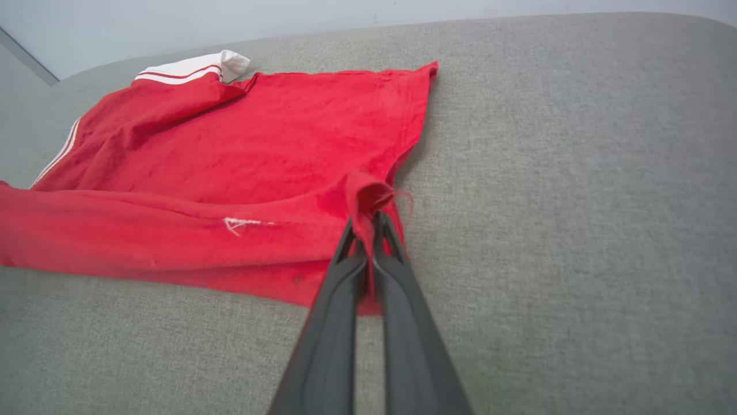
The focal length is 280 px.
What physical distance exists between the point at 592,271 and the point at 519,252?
0.132 feet

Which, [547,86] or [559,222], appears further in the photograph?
[547,86]

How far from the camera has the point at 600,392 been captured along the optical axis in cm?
13.3

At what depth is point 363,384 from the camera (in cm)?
15.2

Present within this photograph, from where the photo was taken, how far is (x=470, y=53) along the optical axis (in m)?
0.29

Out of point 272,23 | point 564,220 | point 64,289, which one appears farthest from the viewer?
point 272,23

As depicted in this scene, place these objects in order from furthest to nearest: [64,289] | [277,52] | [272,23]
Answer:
1. [272,23]
2. [277,52]
3. [64,289]

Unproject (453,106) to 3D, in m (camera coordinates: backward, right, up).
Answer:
(-0.242, 0.073, 0.085)

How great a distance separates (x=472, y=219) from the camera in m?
0.18

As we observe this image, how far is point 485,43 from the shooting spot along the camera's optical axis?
0.30 meters

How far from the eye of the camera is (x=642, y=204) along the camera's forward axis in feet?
0.57

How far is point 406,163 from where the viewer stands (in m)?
0.21

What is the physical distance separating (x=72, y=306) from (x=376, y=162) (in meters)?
0.27

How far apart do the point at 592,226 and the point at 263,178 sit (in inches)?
9.19

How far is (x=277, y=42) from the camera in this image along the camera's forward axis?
0.39 metres

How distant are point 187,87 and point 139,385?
0.929 ft

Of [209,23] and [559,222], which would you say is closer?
[559,222]

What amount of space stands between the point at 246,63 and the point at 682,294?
1.405ft

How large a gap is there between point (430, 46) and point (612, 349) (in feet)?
1.01

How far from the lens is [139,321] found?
0.637 ft

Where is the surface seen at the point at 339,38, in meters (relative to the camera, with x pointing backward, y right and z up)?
(-0.364, -0.037, 0.216)

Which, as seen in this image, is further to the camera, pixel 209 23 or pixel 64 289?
pixel 209 23

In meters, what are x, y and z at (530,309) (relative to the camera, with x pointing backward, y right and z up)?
(-0.155, 0.090, -0.058)
